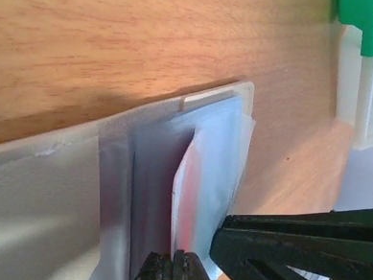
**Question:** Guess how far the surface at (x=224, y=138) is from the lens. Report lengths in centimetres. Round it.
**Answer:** Close to 15 centimetres.

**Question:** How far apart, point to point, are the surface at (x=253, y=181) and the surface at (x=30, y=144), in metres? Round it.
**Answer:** Estimated: 0.16 metres.

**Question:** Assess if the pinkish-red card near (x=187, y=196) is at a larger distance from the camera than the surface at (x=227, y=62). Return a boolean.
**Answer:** false

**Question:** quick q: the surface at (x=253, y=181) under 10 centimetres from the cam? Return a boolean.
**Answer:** false

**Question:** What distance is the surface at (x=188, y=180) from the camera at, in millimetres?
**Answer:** The surface at (x=188, y=180) sits about 131 millimetres away.

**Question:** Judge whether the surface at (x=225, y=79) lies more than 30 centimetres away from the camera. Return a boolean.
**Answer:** false

